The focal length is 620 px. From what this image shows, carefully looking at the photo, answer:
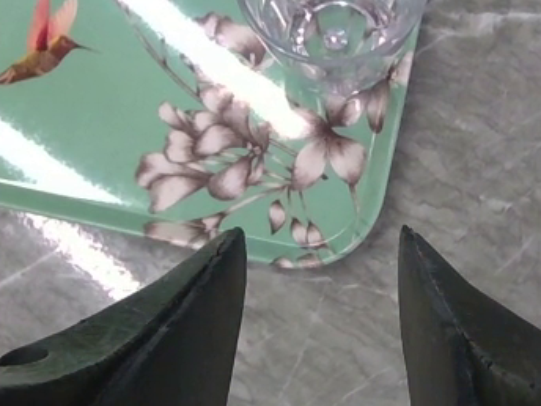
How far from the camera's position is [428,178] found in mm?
333

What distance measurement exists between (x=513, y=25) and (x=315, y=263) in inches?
6.85

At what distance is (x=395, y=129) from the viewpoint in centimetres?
32.1

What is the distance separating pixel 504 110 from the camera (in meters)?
0.330

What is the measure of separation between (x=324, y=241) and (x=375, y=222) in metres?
0.029

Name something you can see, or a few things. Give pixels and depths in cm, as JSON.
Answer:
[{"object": "tray", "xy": [14, 142], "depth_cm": 36.5}]

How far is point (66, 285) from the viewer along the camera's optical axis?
35.8 centimetres

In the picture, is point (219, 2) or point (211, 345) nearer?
point (211, 345)

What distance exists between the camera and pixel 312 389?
1.095 ft

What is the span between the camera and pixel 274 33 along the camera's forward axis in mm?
347

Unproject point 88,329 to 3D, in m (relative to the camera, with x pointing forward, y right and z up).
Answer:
(0.091, -0.025, -0.018)

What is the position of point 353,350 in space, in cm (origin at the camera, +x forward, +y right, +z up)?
(33.2, 4.4, -7.8)

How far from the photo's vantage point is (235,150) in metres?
0.346

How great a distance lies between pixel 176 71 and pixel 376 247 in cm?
14.9

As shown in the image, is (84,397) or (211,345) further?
(211,345)

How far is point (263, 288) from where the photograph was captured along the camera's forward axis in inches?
13.46

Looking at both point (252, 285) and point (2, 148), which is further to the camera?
point (2, 148)

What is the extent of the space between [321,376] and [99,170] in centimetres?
16.6
